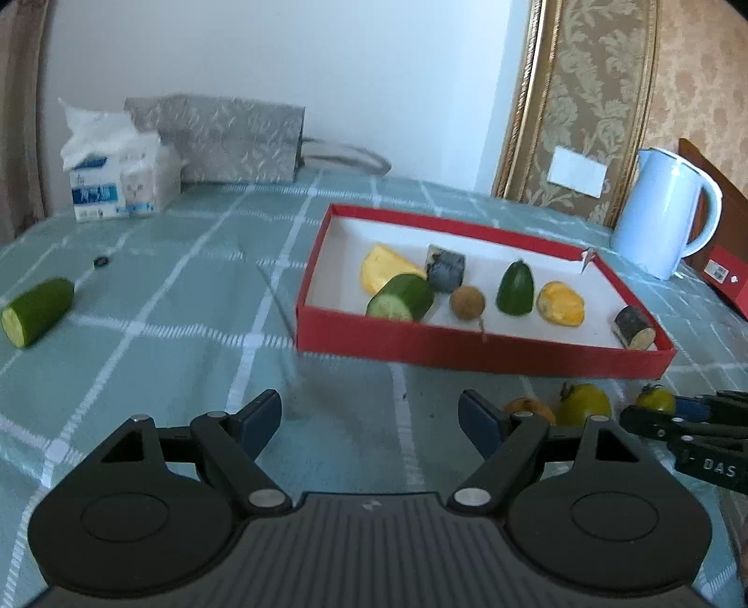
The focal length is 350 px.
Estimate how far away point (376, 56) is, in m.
0.62
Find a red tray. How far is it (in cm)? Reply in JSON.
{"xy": [468, 337], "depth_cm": 19.9}
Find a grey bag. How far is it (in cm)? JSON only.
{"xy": [220, 141], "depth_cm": 42.8}
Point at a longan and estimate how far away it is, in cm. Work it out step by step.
Pixel: (468, 303)
Edges: (467, 285), (467, 321)
Size in the image = 321 - 285 = 36 px
True size ≈ 2.7 cm
Depth = focal length · true size / size in the image = 350 · 2.7 / 36 = 26.3 cm
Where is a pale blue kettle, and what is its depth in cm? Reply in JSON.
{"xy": [664, 215], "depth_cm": 45.0}
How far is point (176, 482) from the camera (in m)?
0.06
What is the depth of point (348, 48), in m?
0.60
